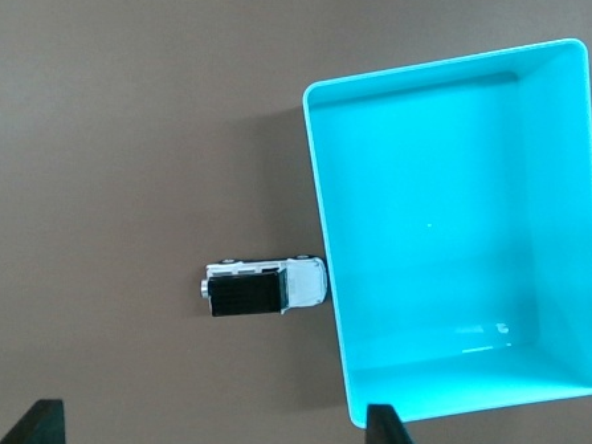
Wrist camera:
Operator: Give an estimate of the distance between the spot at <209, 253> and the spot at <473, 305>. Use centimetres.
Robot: approximately 29.7 centimetres
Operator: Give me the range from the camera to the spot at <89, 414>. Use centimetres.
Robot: approximately 57.2 centimetres
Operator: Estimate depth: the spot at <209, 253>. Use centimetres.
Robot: approximately 55.5 centimetres
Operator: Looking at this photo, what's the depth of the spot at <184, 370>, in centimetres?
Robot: approximately 57.2 centimetres
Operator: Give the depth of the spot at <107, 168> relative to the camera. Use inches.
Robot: approximately 21.0 inches
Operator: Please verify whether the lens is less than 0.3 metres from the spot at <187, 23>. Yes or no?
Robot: no
